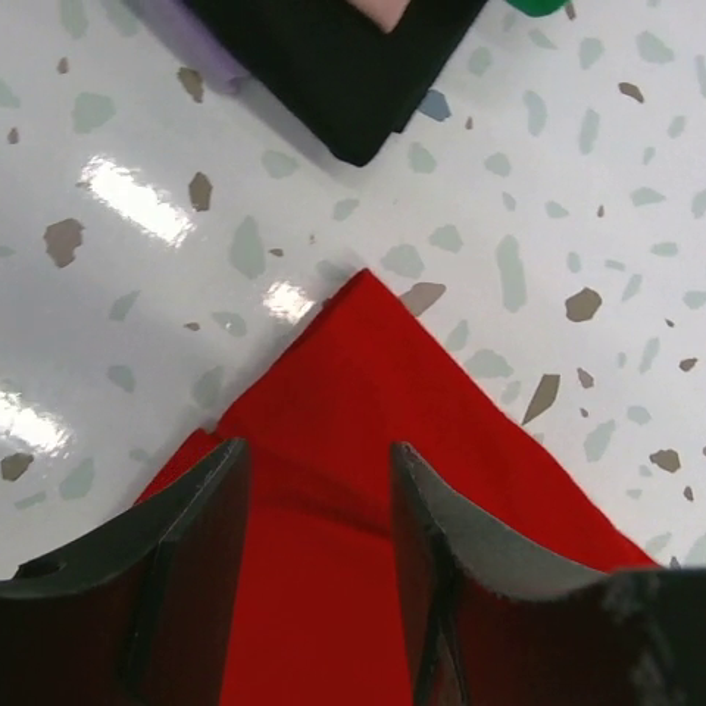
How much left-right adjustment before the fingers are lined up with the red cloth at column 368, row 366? 0.016 m right.
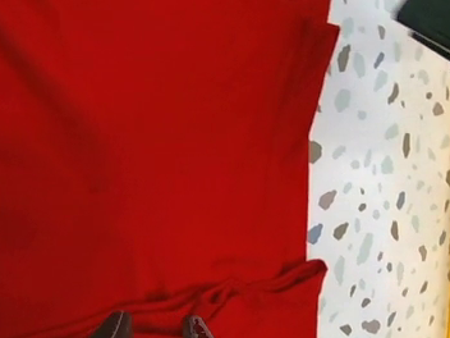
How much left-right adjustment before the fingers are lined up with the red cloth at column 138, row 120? 0.012 m left.
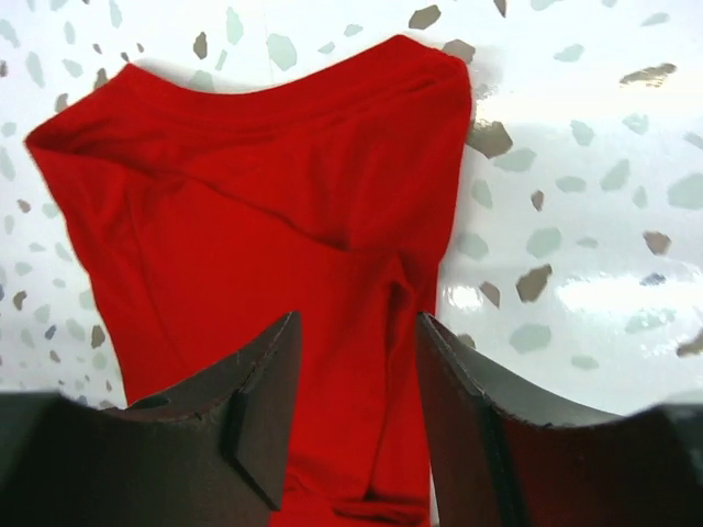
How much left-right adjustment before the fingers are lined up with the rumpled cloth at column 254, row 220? 0.055 m left.
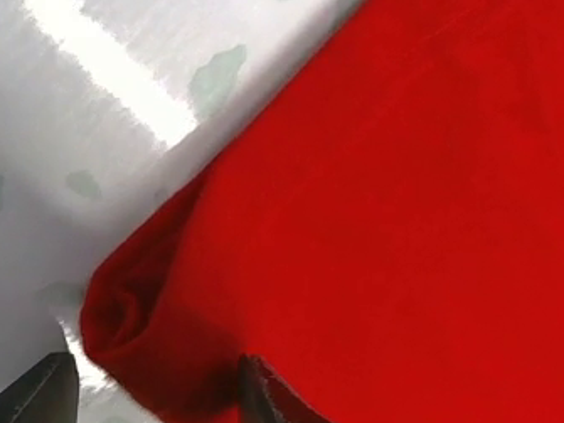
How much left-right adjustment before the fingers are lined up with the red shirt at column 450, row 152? 0.077 m right.
